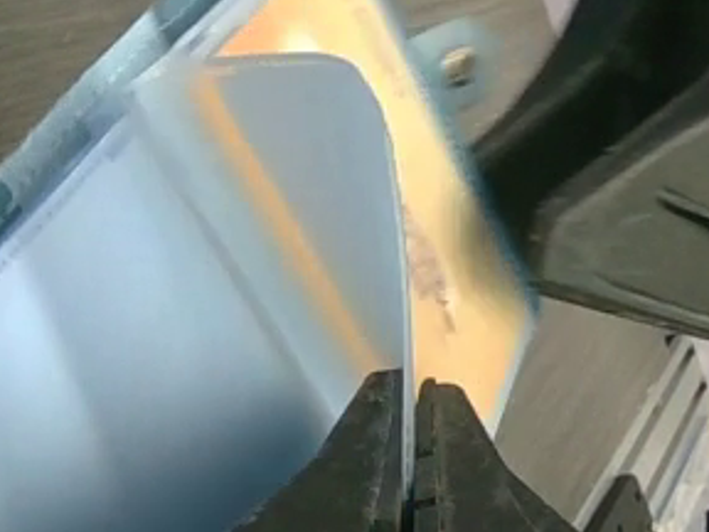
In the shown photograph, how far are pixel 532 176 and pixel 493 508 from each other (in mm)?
142

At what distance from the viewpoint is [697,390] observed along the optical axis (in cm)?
82.2

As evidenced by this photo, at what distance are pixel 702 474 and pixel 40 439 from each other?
28.51 inches

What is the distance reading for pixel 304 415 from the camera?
14.9 cm

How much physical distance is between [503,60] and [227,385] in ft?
1.838

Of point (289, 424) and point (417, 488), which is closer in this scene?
point (417, 488)

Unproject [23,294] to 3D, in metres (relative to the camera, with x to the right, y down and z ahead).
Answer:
(-0.040, 0.003, 0.133)

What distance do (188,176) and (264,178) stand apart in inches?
0.43

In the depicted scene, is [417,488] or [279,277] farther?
[279,277]

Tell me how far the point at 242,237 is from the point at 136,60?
0.030 metres

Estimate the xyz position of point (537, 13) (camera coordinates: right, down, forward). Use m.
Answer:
(0.131, -0.179, 0.745)

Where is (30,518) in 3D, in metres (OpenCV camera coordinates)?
(-0.038, 0.030, 0.129)

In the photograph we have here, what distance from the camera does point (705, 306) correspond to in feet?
0.731

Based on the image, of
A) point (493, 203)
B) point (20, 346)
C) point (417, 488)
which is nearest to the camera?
point (417, 488)

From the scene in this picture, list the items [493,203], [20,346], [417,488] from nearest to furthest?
[417,488] < [20,346] < [493,203]

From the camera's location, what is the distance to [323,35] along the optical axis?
17.5 centimetres

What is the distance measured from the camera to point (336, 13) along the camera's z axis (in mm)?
178

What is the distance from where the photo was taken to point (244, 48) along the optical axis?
0.531 feet

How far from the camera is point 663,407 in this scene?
0.752 metres

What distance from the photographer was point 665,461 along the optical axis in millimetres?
725

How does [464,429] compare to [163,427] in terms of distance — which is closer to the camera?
[464,429]

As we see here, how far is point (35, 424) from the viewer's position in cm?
13.1
